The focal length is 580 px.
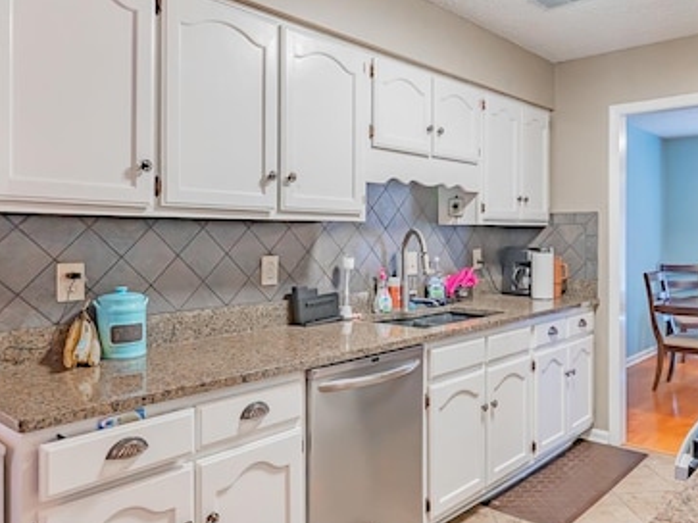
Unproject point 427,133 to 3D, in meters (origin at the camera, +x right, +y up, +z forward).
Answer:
(0.39, 0.62, 2.81)

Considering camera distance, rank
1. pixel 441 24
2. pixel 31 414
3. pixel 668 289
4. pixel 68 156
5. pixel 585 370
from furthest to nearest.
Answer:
1. pixel 668 289
2. pixel 585 370
3. pixel 441 24
4. pixel 68 156
5. pixel 31 414

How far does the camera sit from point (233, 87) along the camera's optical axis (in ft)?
6.73

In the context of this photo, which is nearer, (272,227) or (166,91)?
(166,91)

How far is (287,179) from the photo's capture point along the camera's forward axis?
7.24 feet

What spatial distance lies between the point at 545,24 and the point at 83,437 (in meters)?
2.82

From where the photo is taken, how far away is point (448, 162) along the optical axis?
2.94 metres

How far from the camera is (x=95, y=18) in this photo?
5.77 ft

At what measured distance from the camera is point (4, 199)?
1.63 m

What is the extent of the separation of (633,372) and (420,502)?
385cm

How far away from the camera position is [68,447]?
140 centimetres

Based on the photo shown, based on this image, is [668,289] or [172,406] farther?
[668,289]

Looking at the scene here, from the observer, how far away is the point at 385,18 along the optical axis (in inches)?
100

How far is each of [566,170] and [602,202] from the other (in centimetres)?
33

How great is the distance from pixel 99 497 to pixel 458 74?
94.6 inches

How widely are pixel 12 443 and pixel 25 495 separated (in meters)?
0.12

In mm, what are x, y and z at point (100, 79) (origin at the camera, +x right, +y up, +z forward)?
(-706, 528, 1772)

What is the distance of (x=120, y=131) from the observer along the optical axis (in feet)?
5.95

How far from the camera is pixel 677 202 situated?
6084 millimetres

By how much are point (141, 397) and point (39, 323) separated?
2.01 ft

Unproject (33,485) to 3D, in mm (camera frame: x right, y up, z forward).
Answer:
(-690, -496, 1388)

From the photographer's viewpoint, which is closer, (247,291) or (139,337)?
(139,337)

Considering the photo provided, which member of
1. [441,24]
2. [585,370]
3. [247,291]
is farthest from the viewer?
[585,370]
